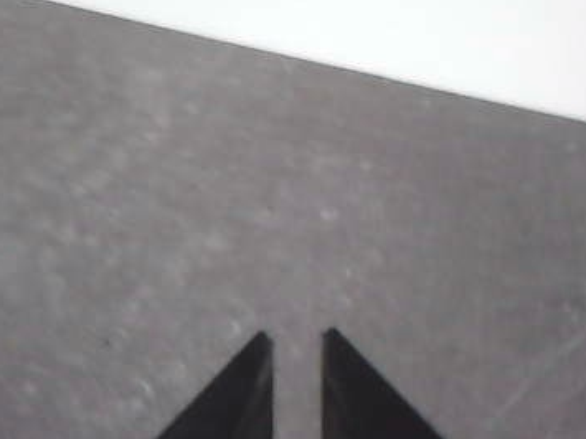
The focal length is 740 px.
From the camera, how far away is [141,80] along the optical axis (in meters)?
0.650

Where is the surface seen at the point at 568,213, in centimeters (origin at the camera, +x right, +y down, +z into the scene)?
(21.4, -0.5, 57.9)

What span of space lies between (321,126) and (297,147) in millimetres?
48

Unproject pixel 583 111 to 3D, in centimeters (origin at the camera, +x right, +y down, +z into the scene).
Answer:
(28.4, -10.6, 72.5)

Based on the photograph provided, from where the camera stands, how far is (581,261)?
20.70 inches

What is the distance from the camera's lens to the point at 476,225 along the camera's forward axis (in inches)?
21.38

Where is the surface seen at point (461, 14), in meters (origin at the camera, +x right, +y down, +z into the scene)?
(0.160, -0.195, 0.697)

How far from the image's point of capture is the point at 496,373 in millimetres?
417

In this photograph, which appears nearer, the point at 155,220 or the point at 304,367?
the point at 304,367

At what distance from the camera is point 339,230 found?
50.8 centimetres

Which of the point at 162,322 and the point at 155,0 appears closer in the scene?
the point at 162,322

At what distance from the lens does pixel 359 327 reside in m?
0.429

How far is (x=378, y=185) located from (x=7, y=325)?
29.0cm

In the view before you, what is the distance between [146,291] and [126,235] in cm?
5.4

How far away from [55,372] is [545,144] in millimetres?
488

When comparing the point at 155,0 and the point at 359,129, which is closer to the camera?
the point at 359,129

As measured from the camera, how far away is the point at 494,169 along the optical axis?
0.621 m

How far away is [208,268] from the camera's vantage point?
1.478ft

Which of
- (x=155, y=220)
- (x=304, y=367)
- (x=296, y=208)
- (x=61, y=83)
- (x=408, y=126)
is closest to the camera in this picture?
(x=304, y=367)

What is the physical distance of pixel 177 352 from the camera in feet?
1.278

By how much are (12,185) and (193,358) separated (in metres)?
0.190

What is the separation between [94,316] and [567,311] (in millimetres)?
288

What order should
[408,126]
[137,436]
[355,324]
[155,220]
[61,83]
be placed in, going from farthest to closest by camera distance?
1. [408,126]
2. [61,83]
3. [155,220]
4. [355,324]
5. [137,436]
